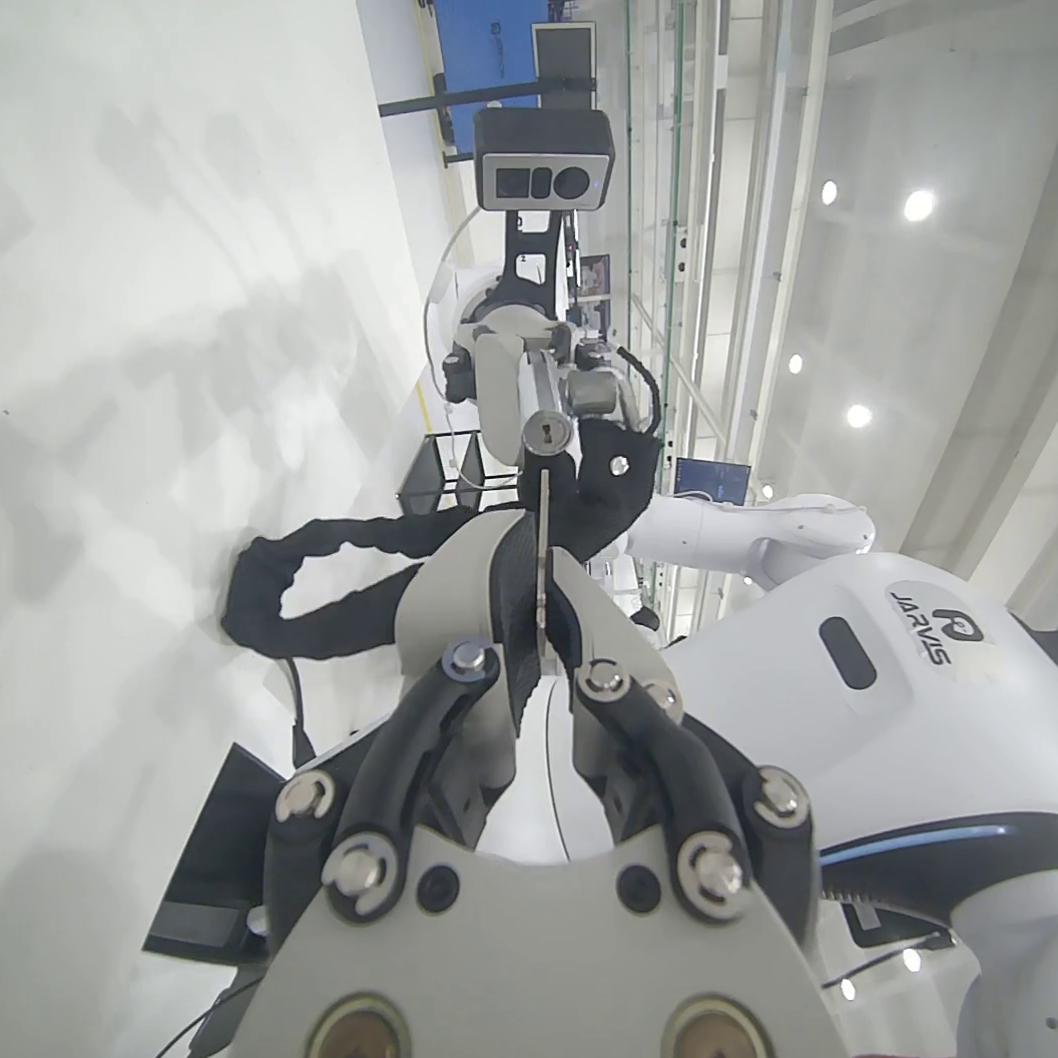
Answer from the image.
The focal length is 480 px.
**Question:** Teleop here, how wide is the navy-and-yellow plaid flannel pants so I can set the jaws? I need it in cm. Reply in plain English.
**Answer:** I'd need a view that shows the navy-and-yellow plaid flannel pants, and this one doesn't.

**Question:** At which pixel can you see the round silver keyhole, and how far away, in cm?
**Answer:** (x=544, y=431), 16.4 cm

